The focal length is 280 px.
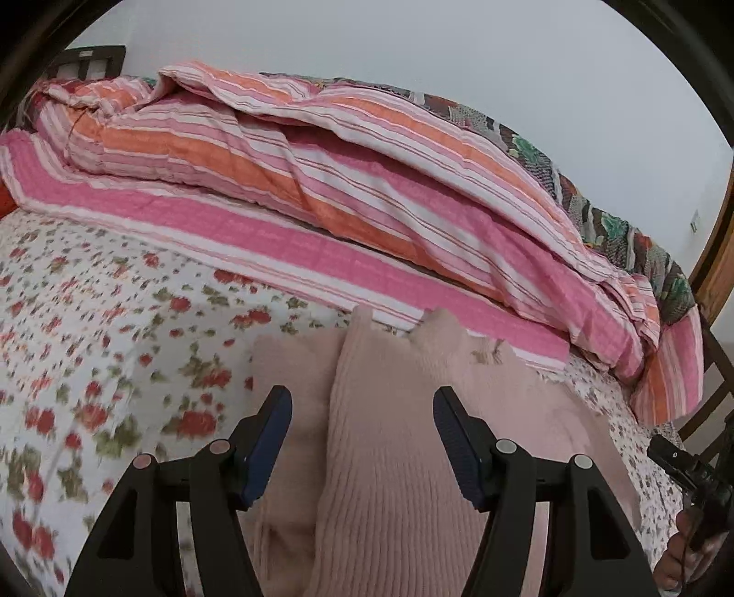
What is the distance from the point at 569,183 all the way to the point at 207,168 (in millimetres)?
643

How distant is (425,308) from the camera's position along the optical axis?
31.6 centimetres

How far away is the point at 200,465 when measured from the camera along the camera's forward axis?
0.207 feet

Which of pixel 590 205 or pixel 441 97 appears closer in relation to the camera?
pixel 441 97

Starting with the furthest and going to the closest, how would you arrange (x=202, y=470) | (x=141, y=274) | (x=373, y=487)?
(x=141, y=274) → (x=373, y=487) → (x=202, y=470)

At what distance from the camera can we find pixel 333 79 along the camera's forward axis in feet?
1.10

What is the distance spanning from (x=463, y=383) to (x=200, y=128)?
0.41 metres

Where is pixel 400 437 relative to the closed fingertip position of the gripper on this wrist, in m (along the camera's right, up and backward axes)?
(0.023, -0.037, -0.030)

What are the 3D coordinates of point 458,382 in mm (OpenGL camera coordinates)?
(86, -57, -238)

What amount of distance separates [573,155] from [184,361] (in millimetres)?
745

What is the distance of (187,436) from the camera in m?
0.13

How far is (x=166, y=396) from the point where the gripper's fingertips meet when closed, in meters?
0.12

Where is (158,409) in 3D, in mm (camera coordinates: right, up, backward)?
(-124, -55, -131)

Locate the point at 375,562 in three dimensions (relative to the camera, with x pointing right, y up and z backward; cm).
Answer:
(0.6, -11.2, -9.5)

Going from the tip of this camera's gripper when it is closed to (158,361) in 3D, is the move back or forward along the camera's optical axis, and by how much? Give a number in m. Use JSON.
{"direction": "forward", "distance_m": 0.024}

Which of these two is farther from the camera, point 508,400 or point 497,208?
point 497,208

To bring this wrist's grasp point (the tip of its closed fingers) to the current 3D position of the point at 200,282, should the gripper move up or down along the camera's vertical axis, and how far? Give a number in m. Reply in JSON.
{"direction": "up", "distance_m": 0.069}

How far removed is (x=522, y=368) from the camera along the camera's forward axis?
0.979ft

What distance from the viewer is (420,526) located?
11.6cm

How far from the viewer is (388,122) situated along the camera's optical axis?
0.27 m

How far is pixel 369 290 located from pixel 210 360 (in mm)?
179

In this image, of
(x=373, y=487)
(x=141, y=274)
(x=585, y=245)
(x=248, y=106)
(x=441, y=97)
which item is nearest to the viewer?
(x=373, y=487)

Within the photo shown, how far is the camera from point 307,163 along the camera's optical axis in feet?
0.90

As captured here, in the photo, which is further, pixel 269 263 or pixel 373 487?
pixel 269 263

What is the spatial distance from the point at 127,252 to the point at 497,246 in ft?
1.39

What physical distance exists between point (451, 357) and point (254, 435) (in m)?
0.21

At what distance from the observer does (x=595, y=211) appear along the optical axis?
43.2 cm
